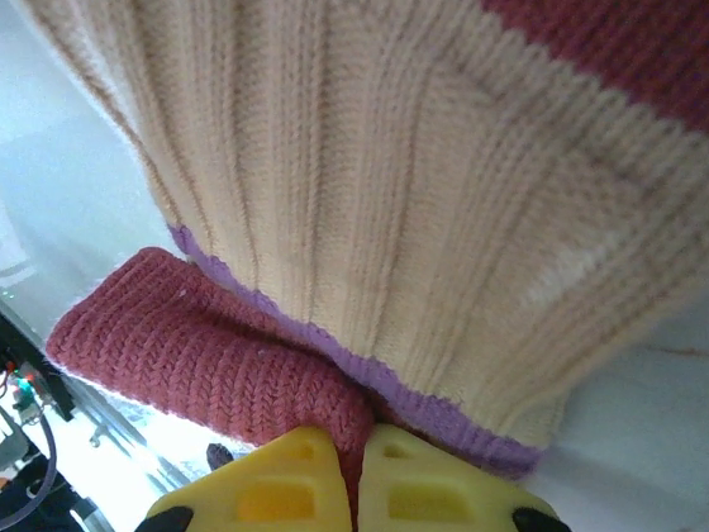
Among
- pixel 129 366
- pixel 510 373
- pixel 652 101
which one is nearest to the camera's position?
pixel 652 101

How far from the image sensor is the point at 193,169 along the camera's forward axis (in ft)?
0.251

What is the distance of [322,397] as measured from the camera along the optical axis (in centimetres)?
8.6

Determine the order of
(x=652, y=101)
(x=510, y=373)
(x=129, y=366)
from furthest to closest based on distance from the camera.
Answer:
(x=129, y=366) > (x=510, y=373) > (x=652, y=101)

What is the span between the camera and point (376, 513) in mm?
62

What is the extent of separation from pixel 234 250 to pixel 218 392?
0.084ft

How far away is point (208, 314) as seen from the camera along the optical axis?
0.317ft

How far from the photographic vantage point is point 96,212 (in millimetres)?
152

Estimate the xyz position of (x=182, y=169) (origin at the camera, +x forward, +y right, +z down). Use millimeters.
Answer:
(78, -27, -15)

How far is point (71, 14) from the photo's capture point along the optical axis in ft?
0.222

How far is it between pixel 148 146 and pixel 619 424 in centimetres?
8.2

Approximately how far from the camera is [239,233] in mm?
80

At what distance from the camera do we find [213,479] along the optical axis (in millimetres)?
70

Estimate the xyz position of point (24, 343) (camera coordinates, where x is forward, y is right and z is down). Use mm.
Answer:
(395, -268, 63)

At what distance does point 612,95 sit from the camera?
1.72 inches

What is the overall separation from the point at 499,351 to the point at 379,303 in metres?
0.018

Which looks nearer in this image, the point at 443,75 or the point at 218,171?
the point at 443,75

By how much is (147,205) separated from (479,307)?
0.096 meters

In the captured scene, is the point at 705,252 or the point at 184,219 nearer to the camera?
the point at 705,252

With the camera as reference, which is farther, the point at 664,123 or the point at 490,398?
the point at 490,398

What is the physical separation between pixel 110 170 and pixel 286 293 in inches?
3.06

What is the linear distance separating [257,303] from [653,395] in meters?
0.064

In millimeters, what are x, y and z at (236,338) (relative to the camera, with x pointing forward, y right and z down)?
(92, -22, 14)
